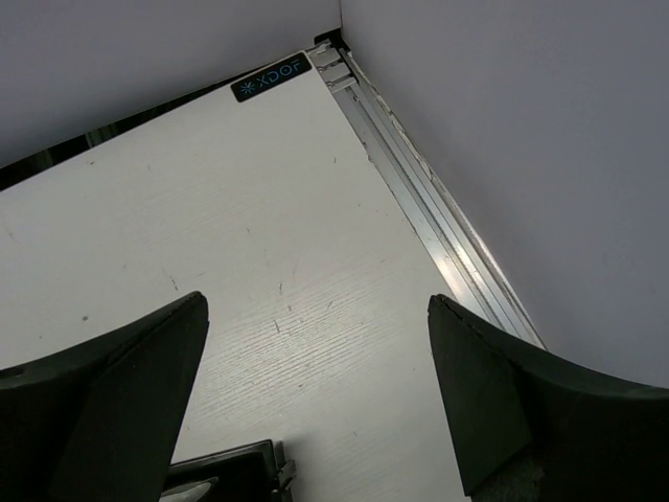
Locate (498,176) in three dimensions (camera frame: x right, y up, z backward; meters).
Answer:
(0.160, 0.079, -0.399)

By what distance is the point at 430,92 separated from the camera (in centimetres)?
44.1

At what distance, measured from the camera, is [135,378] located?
95 mm

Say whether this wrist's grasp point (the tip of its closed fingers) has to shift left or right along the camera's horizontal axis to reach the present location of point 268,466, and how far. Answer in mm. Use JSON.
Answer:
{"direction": "left", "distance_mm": 50}

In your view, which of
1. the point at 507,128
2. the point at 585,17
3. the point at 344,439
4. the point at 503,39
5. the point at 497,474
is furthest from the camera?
the point at 344,439

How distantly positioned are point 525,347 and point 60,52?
0.555 m

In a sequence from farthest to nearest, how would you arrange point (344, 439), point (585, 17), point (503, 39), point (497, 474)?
point (344, 439), point (503, 39), point (585, 17), point (497, 474)

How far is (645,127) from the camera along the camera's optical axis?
0.758 ft

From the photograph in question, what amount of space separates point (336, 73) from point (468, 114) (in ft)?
0.812

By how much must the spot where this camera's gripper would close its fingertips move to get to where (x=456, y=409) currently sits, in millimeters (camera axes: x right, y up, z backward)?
(41, -27, 33)

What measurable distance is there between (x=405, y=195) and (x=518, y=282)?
0.166 metres

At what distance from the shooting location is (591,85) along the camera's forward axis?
0.251 m

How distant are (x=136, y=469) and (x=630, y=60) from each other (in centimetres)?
28.9

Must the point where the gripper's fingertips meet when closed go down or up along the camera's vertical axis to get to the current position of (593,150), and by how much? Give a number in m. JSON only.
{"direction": "up", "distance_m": 0.089}

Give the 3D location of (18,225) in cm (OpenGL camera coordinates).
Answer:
(-40.8, 4.1, -52.2)

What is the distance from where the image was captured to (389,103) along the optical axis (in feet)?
1.811

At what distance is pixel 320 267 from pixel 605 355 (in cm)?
29.5

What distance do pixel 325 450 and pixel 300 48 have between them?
517 mm

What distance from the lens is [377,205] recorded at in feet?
1.596

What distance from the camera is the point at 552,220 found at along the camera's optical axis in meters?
0.353

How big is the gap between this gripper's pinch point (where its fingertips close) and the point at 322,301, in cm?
31.1

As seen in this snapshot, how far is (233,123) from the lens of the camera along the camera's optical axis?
53.7 cm

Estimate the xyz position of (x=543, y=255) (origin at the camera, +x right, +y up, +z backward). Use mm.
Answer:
(201, 2, -393)

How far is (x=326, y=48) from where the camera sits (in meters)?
0.582

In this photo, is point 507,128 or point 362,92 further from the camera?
point 362,92

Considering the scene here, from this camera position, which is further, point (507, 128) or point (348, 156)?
point (348, 156)
